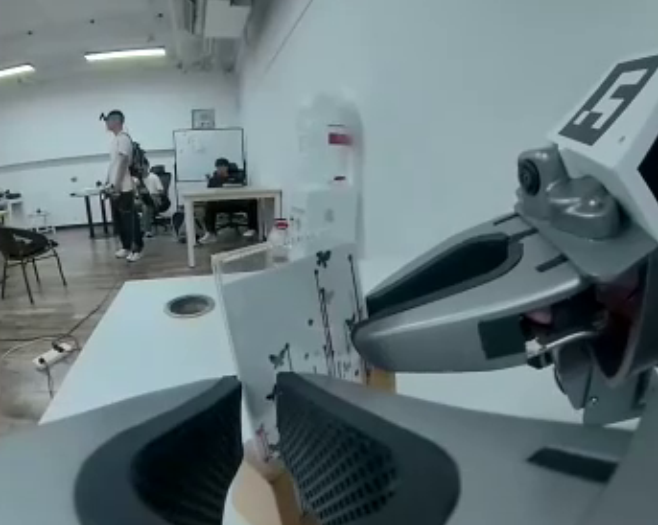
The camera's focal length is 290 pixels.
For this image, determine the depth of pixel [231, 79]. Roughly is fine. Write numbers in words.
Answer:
Four hundred forty-one centimetres.
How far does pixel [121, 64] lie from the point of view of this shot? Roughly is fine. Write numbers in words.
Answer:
Three hundred thirty-two centimetres.
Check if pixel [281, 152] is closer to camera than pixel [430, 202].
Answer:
No.
